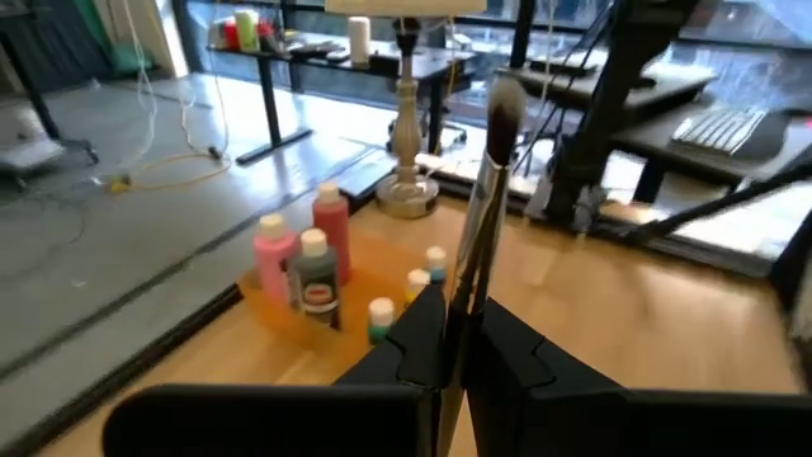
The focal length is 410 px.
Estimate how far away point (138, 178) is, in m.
2.75
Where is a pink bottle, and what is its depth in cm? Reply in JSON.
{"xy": [274, 240], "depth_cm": 49.4}
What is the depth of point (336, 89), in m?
4.09
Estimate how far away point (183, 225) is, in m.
2.30
